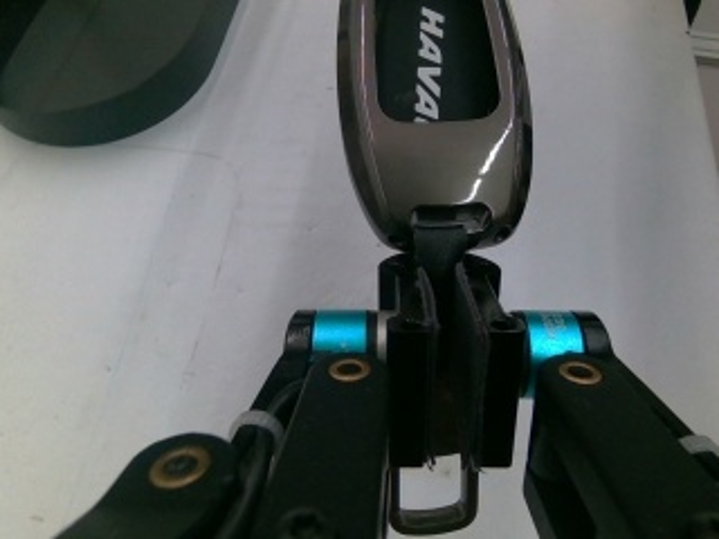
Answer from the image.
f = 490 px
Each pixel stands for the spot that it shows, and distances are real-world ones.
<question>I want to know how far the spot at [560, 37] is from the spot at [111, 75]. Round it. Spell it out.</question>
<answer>twenty-nine centimetres</answer>
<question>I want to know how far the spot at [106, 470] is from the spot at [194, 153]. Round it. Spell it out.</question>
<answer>seventeen centimetres</answer>
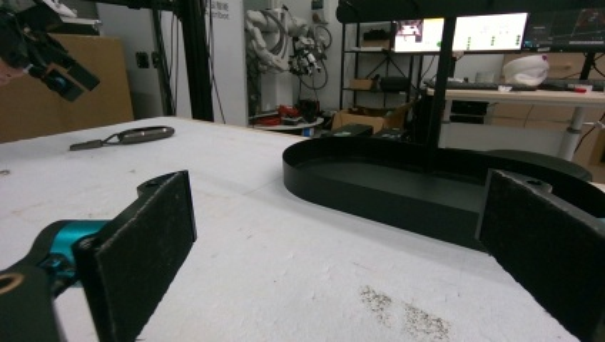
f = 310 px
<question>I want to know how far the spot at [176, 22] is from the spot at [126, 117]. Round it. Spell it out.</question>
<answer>sixty-nine centimetres</answer>
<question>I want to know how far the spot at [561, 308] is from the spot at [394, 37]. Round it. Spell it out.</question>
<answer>one hundred seventy-nine centimetres</answer>
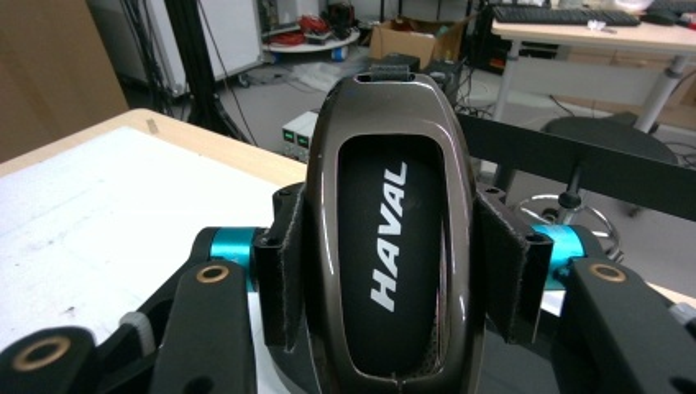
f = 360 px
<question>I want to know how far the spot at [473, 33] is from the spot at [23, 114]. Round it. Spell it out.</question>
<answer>two hundred sixty-four centimetres</answer>
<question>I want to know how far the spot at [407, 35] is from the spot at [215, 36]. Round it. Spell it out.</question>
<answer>one hundred twenty-two centimetres</answer>
